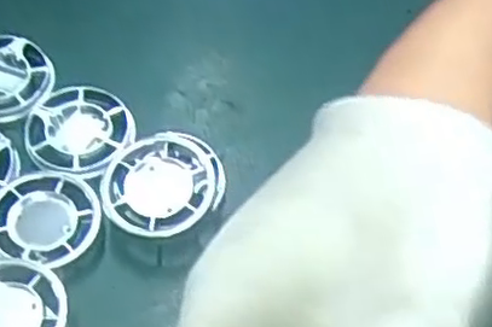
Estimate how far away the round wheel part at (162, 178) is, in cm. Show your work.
Edge pixels: (100, 184), (225, 184)
Physical size ≈ 4.4 cm
Size in the image = 225 - 100 = 125 px
Focal length ≈ 800 px
Distance = focal length * physical size / size in the image = 800 * 4.4 / 125 = 28.2 cm
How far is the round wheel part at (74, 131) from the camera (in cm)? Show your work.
Edge pixels: (24, 131), (136, 131)
Physical size ≈ 4.1 cm
Size in the image = 136 - 24 = 112 px
Distance = focal length * physical size / size in the image = 800 * 4.1 / 112 = 29.3 cm
